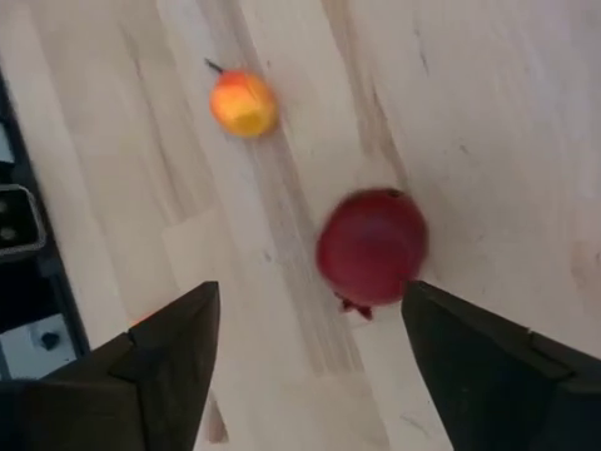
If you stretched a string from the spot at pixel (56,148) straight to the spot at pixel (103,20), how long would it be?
around 3.4 inches
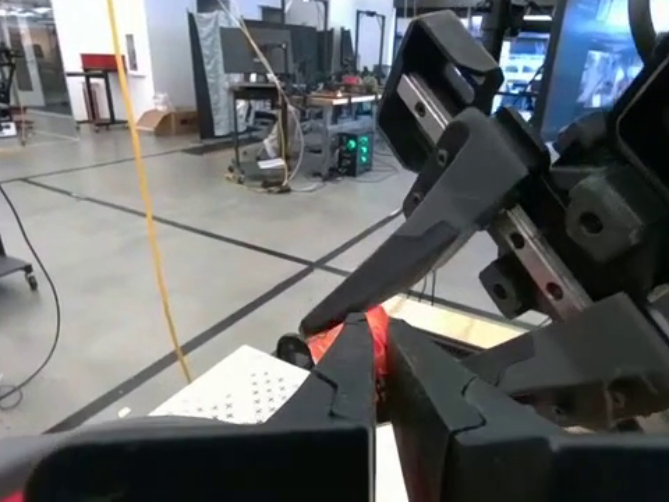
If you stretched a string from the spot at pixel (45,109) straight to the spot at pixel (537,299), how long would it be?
around 290.1 inches
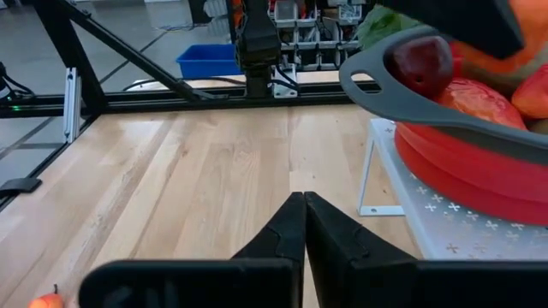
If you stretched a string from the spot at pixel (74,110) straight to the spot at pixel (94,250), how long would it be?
around 13.4 inches
